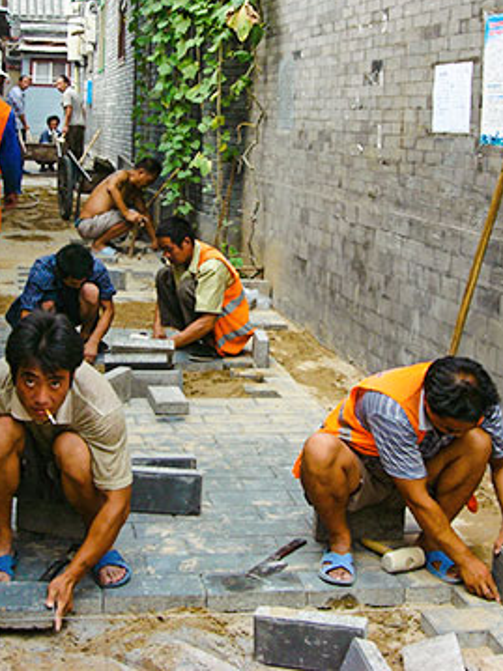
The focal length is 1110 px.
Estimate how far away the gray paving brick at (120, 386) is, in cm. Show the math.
Edges: (110, 369), (129, 401)
Real size ~ 23.6 cm
Size in the image = sqrt((129 - 110)**2 + (401 - 369)**2) = 37 px
Distance from the camera = focal length * real size / size in the image = 1110 * 23.6 / 37 = 708.0 cm
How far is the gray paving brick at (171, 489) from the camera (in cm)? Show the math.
Edges: (132, 490), (202, 494)
Real size ~ 32.1 cm
Size in the image = sqrt((202 - 132)**2 + (494 - 490)**2) = 70 px
Distance from the camera = focal length * real size / size in the image = 1110 * 32.1 / 70 = 509.0 cm
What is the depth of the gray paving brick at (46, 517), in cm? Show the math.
Edges: (15, 515), (84, 523)
Real size ~ 28.9 cm
Size in the image = sqrt((84 - 15)**2 + (523 - 515)**2) = 69 px
Distance from the camera = focal length * real size / size in the image = 1110 * 28.9 / 69 = 464.9 cm
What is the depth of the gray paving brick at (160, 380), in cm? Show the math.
Edges: (132, 383), (183, 383)
Real size ~ 33.3 cm
Size in the image = 183 - 132 = 51 px
Distance from the camera = focal length * real size / size in the image = 1110 * 33.3 / 51 = 724.8 cm
